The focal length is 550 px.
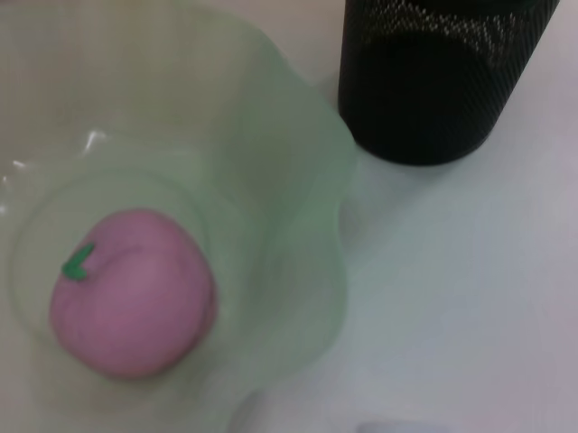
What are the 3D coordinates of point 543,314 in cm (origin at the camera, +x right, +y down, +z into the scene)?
(10.9, 4.0, 23.2)

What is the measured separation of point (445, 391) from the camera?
0.725 ft

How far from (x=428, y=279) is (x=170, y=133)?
0.143 m

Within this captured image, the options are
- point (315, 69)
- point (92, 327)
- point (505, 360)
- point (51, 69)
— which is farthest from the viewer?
point (315, 69)

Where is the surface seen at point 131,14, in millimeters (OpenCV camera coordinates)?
(-67, -91, 247)

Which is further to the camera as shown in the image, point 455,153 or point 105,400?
point 455,153

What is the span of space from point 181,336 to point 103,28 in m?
0.144

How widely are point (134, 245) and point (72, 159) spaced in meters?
0.093

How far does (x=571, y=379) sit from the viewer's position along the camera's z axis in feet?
0.723

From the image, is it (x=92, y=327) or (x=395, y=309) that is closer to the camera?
(x=92, y=327)

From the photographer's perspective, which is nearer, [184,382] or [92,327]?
[92,327]

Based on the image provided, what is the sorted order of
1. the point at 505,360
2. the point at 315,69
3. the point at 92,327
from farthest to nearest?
1. the point at 315,69
2. the point at 505,360
3. the point at 92,327

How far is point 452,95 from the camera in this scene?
0.222 m

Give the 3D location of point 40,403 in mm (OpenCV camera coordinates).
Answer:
(-99, 76, 227)

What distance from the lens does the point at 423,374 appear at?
0.735ft

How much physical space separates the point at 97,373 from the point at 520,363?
17.3 centimetres

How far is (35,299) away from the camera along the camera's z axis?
0.246 metres

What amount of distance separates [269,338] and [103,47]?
0.154 metres

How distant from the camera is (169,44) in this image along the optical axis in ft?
0.822

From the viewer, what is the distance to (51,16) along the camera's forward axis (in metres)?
0.248

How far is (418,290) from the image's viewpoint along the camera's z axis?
0.240 meters

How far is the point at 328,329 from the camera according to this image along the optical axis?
0.599 feet

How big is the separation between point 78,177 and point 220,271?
8.8cm
